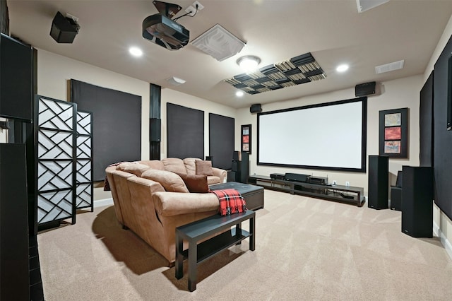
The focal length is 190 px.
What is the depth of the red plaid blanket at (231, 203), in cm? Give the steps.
Endpoints: (211, 190), (246, 210)
Real size ≈ 42.6 cm
Size in pixels = √((246 − 211)² + (210 − 190)²) = 40 px
Distance from the camera = focal length × real size / size in pixels = 190 × 42.6 / 40 = 202.3 cm
